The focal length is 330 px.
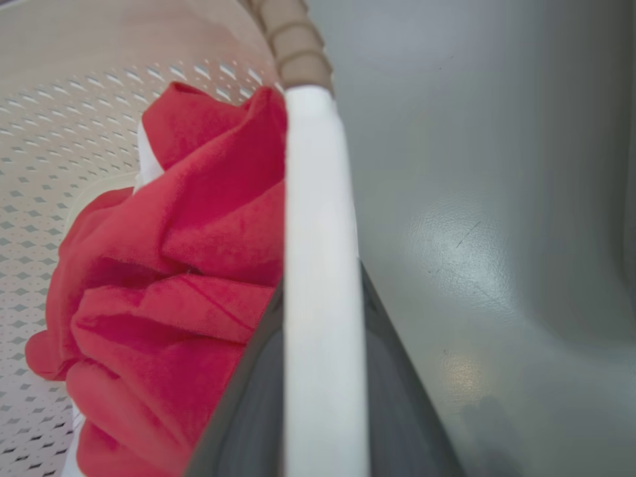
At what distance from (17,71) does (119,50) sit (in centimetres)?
5.7

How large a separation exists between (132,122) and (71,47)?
0.053 meters

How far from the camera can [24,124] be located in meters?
0.189

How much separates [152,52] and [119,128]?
0.068 m

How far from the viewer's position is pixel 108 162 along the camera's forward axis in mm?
231

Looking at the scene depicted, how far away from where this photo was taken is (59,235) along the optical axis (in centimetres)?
24.3

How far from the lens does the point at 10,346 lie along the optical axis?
22.2 cm

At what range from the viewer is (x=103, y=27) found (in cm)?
14.9

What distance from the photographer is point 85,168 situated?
0.229m

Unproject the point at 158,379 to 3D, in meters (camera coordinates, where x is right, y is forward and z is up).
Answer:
(-0.057, 0.113, -0.050)

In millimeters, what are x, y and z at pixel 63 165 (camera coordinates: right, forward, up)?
(-180, 222, 52)

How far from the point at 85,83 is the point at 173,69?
0.055 metres

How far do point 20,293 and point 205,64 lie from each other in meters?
0.219

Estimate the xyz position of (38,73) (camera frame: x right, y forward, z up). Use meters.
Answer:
(-0.151, 0.166, 0.089)

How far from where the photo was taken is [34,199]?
225 millimetres

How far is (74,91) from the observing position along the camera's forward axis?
0.594ft

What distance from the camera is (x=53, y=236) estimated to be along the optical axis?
24.0cm
